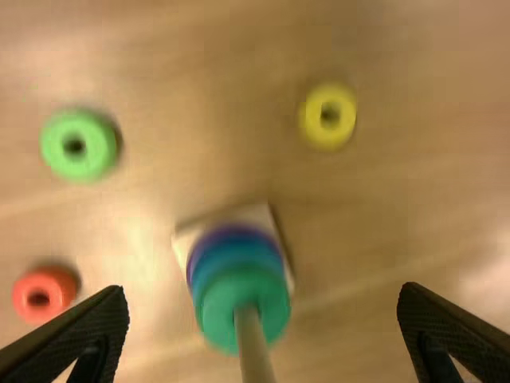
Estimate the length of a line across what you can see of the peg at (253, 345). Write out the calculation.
Real size ≈ 1.3 cm
Endpoints: (239, 349), (265, 343)
Size in the image = √((265 - 239)² + (349 - 343)²) = 27 px
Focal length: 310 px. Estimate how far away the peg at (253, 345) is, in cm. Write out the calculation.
Depth = focal length · real size / size in the image = 310 · 1.3 / 27 = 14.9 cm
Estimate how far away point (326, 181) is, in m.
0.283
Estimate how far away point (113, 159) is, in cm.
24.4
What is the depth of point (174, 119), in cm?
25.6
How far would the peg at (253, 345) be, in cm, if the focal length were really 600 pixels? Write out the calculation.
Depth = focal length · real size / size in the image = 600 · 1.3 / 27 = 28.9 cm
